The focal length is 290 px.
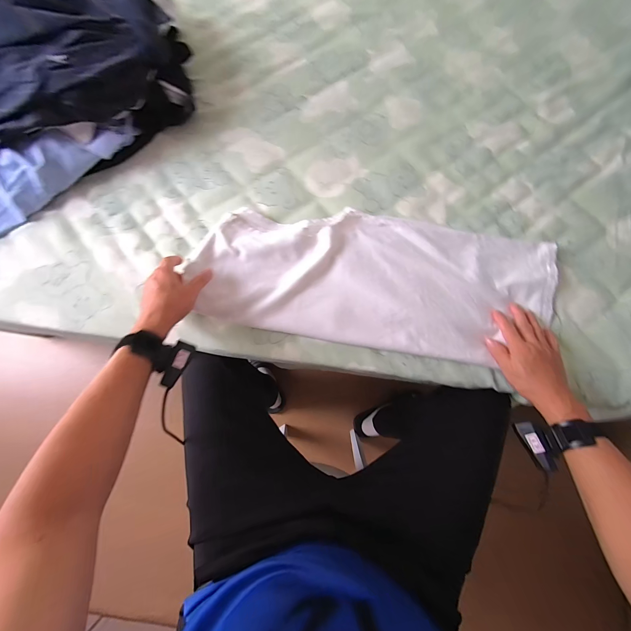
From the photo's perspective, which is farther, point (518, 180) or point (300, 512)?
point (518, 180)

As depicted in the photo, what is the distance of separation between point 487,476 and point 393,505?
18.3cm

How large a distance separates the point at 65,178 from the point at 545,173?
100.3cm

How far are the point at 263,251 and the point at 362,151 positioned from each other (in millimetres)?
325

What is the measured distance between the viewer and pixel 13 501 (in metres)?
0.256

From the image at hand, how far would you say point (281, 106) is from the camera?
2.162 ft

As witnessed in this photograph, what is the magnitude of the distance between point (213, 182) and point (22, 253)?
0.393 metres

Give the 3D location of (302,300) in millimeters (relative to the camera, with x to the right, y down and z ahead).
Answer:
(-23, -28, 524)

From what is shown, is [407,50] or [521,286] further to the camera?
[407,50]

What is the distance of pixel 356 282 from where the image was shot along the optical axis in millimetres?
552

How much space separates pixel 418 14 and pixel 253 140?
1.729ft

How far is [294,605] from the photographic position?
304 mm

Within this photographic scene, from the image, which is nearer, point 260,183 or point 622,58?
point 260,183

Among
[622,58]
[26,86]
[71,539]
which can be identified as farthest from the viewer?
[622,58]

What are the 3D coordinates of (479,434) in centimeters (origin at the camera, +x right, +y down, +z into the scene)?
(32.4, 23.6, 57.3)

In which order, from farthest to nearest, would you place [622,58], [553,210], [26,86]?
[622,58], [553,210], [26,86]

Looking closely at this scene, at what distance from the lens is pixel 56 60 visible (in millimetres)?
494

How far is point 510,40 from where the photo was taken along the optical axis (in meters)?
0.716

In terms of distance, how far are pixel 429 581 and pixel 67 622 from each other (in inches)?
19.17

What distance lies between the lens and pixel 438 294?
1.791ft

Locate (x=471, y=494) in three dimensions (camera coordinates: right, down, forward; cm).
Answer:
(28.7, 33.0, 53.3)

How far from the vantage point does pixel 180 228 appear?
1.913 ft

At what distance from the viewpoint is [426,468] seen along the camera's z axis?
57.5 centimetres
